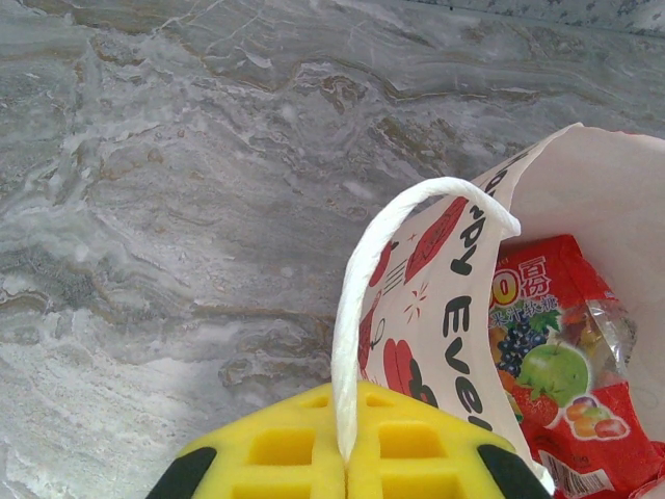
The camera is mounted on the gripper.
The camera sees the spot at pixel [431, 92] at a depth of 48.0 cm.
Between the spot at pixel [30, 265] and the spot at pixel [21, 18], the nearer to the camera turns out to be the spot at pixel [30, 265].
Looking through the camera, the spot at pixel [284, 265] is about 38.4 cm away.
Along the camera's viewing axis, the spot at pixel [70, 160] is 36.8 cm out.
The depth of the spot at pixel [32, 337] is 32.3 cm.
